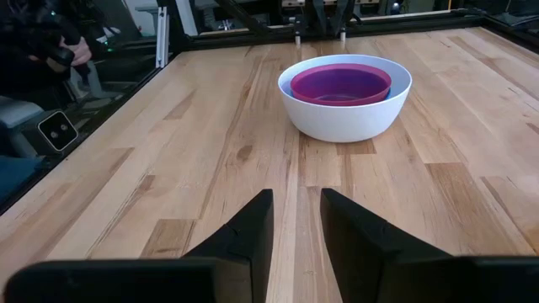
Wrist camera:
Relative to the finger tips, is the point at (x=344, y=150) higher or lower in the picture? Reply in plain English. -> The point at (x=344, y=150) is higher in the picture.
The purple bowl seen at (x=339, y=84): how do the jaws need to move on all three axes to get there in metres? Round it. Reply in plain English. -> The TCP reaches the purple bowl seen at (x=339, y=84) after a tool-frame translation of 0.08 m right, 0.01 m up and 0.30 m forward.
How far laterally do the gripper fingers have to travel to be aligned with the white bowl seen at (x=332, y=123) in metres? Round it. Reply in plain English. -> The lateral move that lines the hand up with the white bowl seen at (x=332, y=123) is 0.05 m right.
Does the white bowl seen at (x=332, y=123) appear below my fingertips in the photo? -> No.
